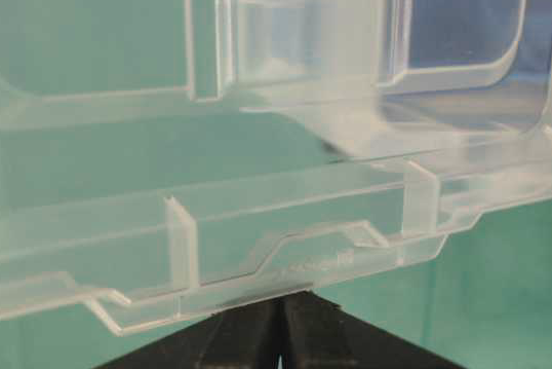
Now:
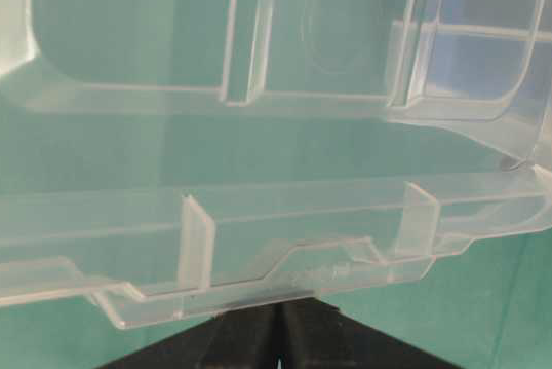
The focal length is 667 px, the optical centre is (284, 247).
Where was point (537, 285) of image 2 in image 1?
[455, 267]
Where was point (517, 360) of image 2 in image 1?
[444, 350]
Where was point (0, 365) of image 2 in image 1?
out of view
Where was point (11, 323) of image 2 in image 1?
out of view
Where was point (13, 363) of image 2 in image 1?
out of view
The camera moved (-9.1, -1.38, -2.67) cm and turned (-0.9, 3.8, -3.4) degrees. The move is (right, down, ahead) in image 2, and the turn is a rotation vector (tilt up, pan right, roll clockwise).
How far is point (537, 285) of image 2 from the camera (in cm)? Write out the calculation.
Match in image 1: (455, 267)
Lens distortion: small
Corrected for the turn = (455, 267) rotated by (0.9, -3.8, 3.4) degrees = (407, 265)
Disparity in x = 407 - 537 = -130 px
Pixels from centre = 407 - 284 = 123 px
Depth = (focal length × move right - pixels from centre × move ahead) / disparity = (667 × (-9.1) - 123 × (-2.67)) / (-130) = (-6069.7 - (-328.41)) / (-130) = -5741.29 / (-130) = 44.2 cm
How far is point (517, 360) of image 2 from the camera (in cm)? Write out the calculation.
Match in image 1: (444, 350)
Lens distortion: small
Corrected for the turn = (444, 350) rotated by (0.9, -3.8, 3.4) degrees = (392, 346)
Disparity in x = 392 - 517 = -125 px
Pixels from centre = 392 - 284 = 108 px
Depth = (focal length × move right - pixels from centre × move ahead) / disparity = (667 × (-9.1) - 108 × (-2.67)) / (-125) = (-6069.7 - (-288.36)) / (-125) = -5781.34 / (-125) = 46.3 cm
